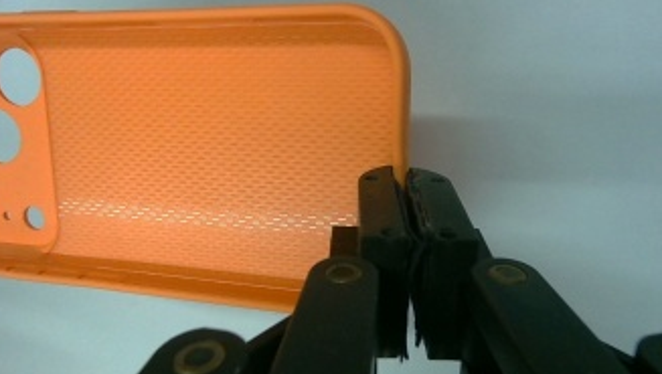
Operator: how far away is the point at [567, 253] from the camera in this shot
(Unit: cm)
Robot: I'd say 13.5 cm.
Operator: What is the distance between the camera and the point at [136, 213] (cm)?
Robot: I'd say 12.6 cm.
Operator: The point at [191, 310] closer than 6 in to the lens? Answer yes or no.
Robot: no
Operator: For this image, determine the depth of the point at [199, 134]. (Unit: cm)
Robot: 11.1 cm.
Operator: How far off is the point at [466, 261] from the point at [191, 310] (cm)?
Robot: I get 15.9 cm.
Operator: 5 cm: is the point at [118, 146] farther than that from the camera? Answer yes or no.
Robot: yes
